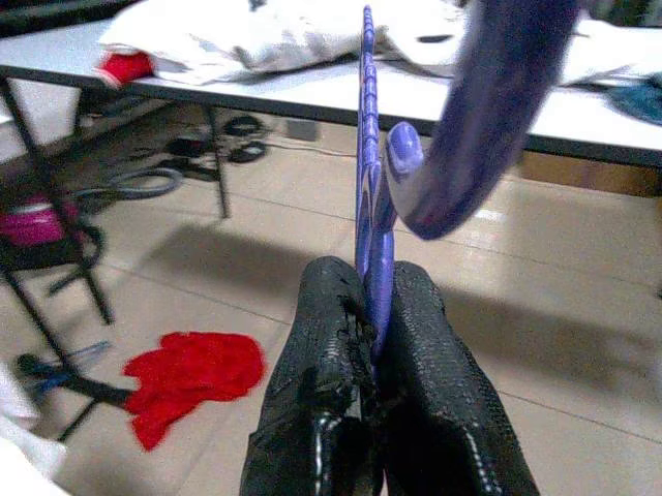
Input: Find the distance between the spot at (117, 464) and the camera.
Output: 86.2 cm
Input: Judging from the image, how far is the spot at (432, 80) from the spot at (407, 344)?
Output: 58.2 cm
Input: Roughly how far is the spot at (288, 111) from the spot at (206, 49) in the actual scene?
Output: 19.0 cm
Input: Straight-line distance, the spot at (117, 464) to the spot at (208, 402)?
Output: 21.0 cm
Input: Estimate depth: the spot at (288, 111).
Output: 51.7 cm
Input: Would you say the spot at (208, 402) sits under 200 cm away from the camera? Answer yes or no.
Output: yes
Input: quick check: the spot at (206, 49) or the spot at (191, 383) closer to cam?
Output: the spot at (206, 49)
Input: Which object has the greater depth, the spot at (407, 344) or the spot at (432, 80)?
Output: the spot at (432, 80)
